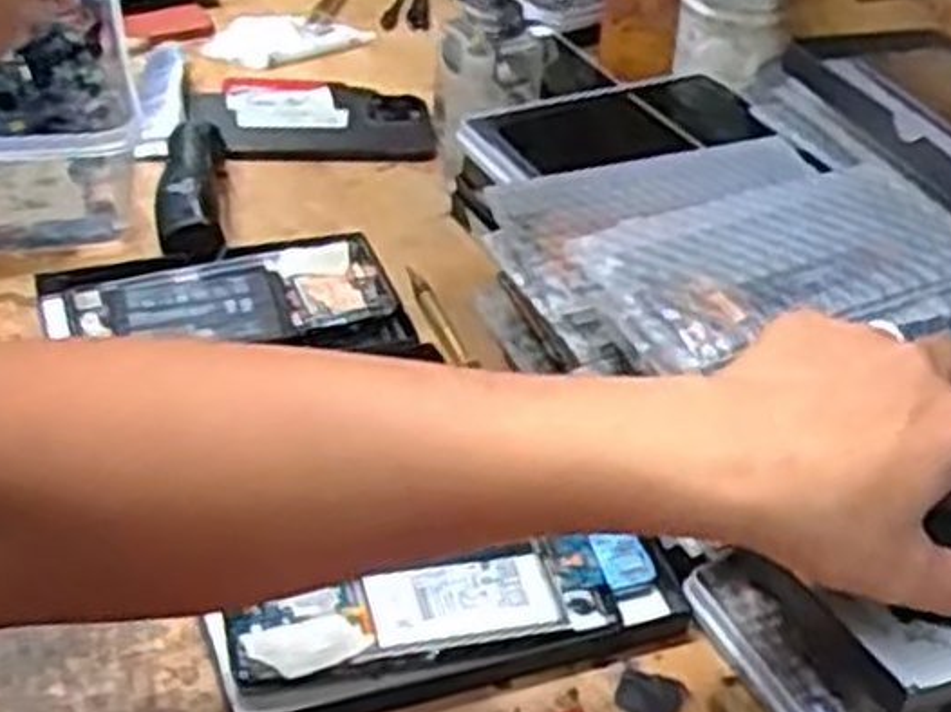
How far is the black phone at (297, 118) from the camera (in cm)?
84.6
